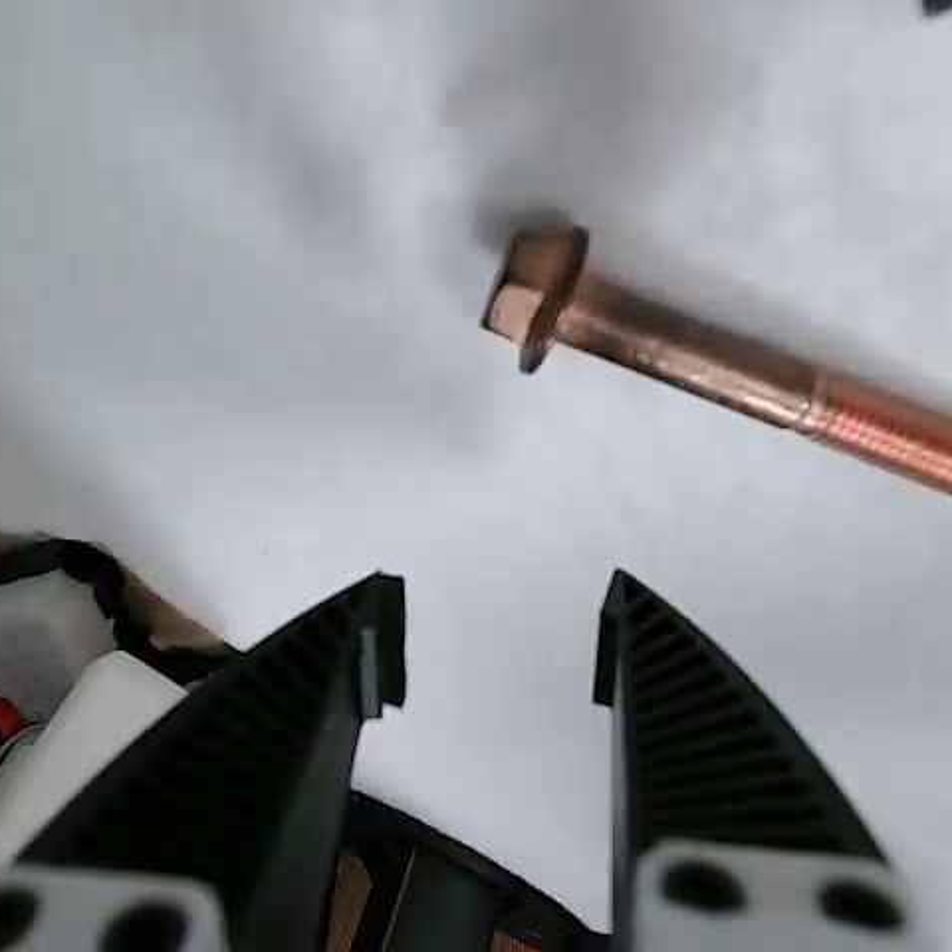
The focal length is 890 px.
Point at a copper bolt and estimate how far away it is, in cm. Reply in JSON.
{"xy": [546, 298], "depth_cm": 12.5}
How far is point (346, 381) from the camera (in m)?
0.160
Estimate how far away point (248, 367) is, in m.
0.165
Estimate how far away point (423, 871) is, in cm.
28.3
